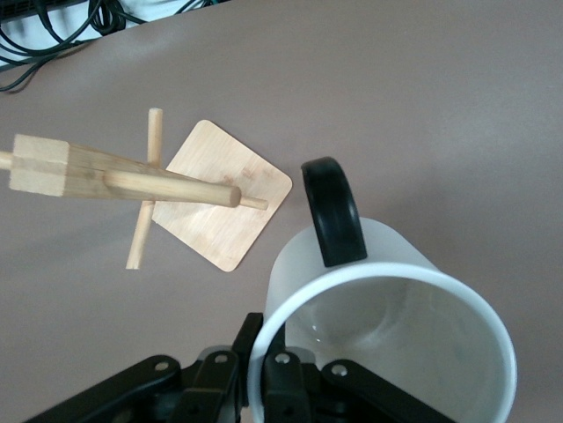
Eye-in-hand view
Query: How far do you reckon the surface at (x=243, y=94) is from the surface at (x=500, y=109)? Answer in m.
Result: It comes to 0.360 meters.
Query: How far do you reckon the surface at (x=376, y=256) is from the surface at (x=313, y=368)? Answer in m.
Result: It comes to 0.045 meters.
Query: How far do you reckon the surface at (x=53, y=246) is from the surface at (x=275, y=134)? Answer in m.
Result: It comes to 0.366 meters.
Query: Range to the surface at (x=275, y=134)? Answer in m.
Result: Its depth is about 0.483 meters.
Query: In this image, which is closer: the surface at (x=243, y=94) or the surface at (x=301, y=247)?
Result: The surface at (x=301, y=247) is closest.
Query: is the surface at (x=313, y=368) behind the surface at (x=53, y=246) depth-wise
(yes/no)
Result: No.
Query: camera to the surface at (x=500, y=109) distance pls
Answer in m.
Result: Its depth is about 0.470 meters.
